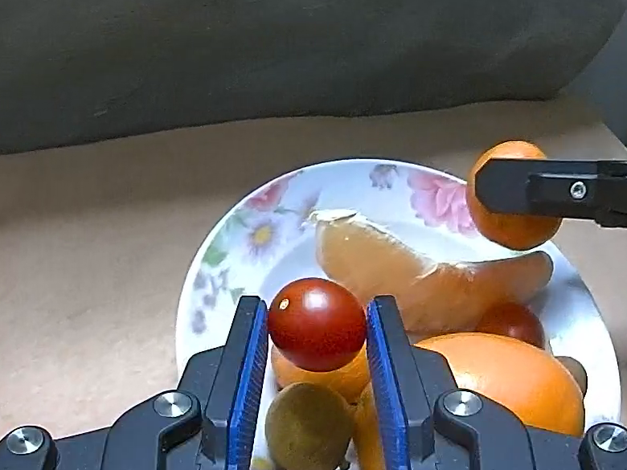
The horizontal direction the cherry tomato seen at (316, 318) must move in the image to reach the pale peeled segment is right.
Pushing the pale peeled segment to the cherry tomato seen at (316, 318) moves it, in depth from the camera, closer
